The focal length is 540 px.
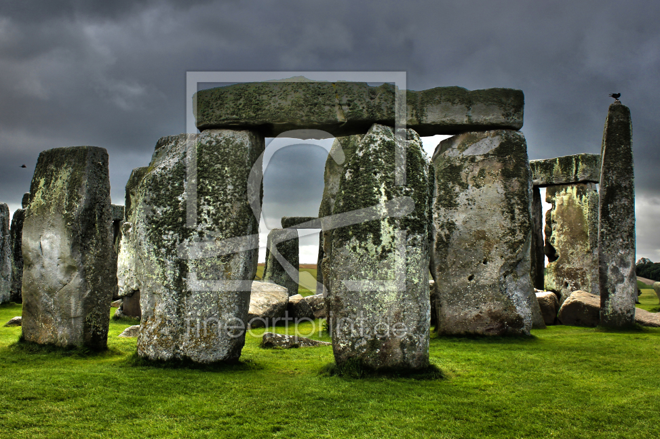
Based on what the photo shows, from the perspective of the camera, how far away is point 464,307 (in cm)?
953

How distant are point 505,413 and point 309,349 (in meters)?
3.67

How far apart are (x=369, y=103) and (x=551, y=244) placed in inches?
452

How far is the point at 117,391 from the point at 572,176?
45.8ft

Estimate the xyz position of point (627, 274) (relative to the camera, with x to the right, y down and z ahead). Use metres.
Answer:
(5.51, 1.02, 10.42)

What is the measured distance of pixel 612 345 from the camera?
27.5 ft

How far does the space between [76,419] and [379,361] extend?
2.95 m

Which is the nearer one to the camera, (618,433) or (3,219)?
(618,433)

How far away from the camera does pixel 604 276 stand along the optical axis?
10.6 metres

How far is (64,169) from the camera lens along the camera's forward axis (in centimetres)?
716

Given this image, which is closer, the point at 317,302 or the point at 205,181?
the point at 205,181

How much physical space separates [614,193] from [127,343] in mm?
9106

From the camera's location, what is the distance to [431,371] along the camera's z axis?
5.88 meters

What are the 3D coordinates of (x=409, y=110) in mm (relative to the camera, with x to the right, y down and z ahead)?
(1329, -1851, 9166)

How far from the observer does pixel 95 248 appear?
7116 millimetres

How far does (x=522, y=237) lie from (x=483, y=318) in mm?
1567

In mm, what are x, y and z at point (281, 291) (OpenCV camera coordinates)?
(-1008, 1496, 11199)

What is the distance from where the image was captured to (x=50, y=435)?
3.81 meters

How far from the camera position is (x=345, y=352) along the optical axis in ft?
18.8

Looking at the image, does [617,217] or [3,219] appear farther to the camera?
[3,219]

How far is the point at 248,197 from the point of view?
6.53 m

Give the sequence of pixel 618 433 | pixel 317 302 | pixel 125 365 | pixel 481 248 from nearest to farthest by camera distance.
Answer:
pixel 618 433 → pixel 125 365 → pixel 481 248 → pixel 317 302

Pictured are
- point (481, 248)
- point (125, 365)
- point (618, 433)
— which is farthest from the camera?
point (481, 248)
